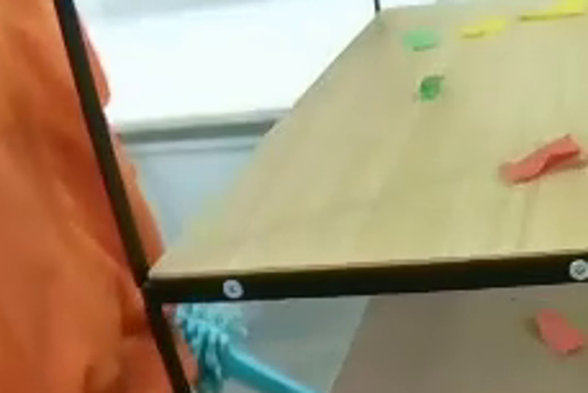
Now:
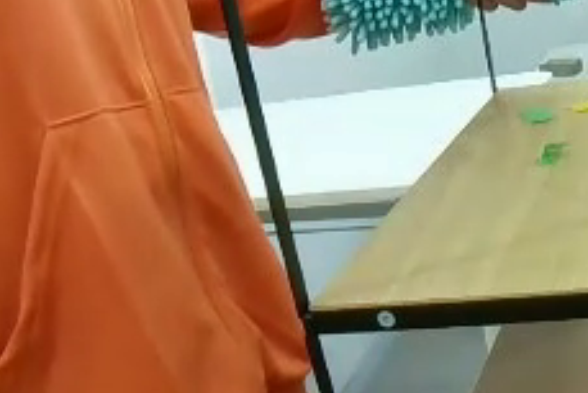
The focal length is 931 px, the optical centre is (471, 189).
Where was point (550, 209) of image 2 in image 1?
[425, 155]
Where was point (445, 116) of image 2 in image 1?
[325, 37]
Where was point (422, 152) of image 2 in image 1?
[301, 78]
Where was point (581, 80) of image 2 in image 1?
out of view
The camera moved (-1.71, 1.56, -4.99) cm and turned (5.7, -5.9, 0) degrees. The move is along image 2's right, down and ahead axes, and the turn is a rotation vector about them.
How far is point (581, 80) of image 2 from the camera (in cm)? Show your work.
Same point in image 1: out of view, so can't triangulate
Depth by eye ≈ 71.8 cm
